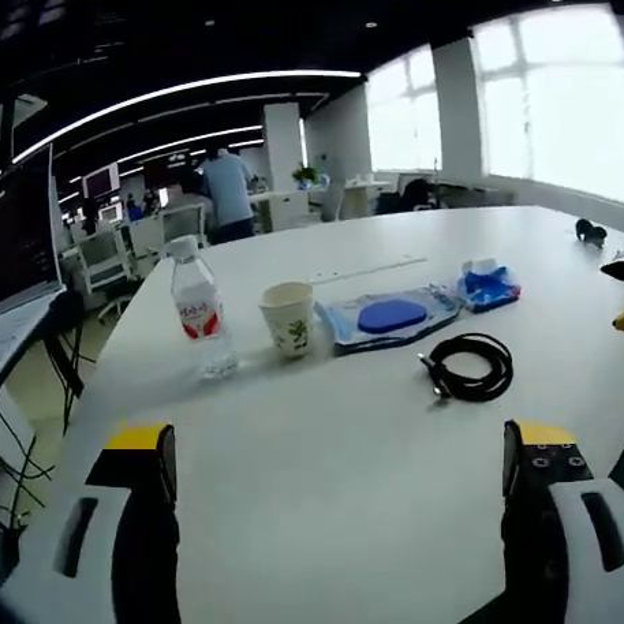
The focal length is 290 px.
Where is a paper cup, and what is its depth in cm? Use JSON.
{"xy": [291, 316], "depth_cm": 34.0}
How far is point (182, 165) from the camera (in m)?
2.735
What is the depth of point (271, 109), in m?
4.865
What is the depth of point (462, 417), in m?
0.251
